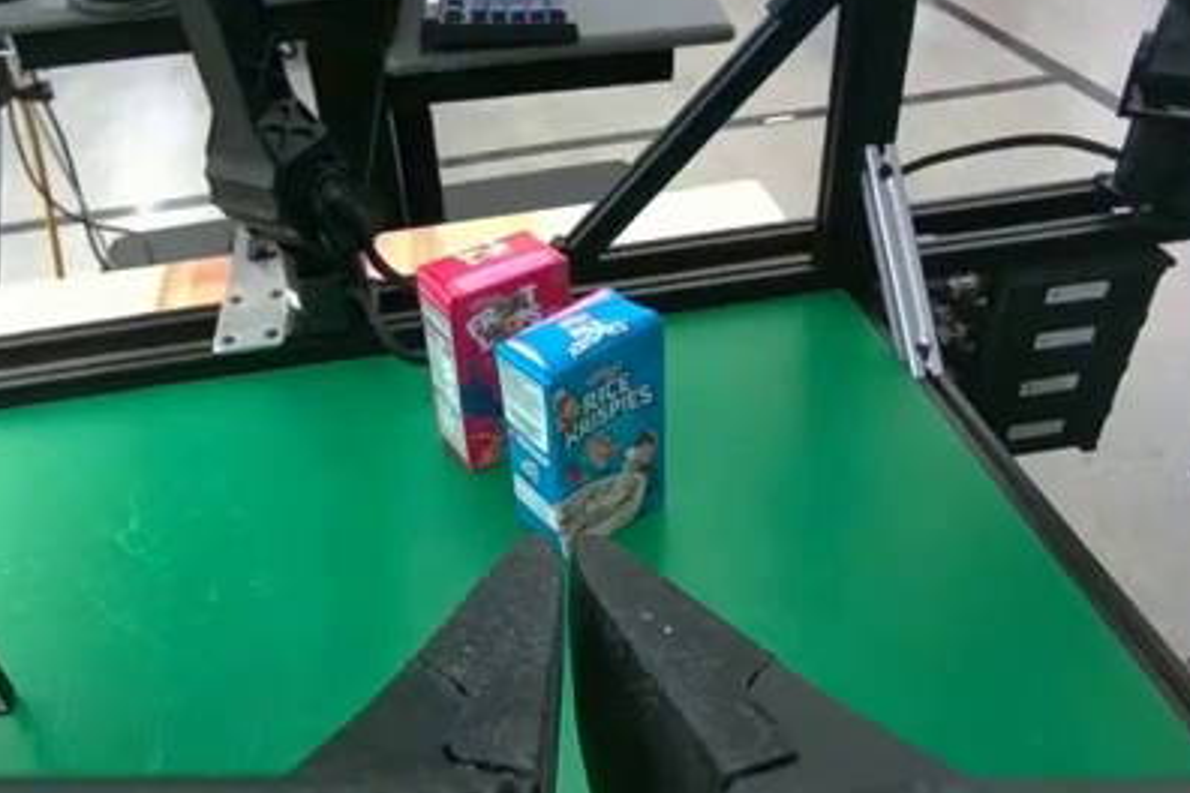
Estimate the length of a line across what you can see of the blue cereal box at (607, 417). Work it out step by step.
Actual size ~ 8.0 cm
Edges: (509, 429), (661, 411)
Size in the image = sqrt((661 - 509)**2 + (429 - 411)**2) = 153 px
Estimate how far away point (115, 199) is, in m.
2.959
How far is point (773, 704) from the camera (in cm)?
6.7
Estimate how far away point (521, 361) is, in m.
0.454
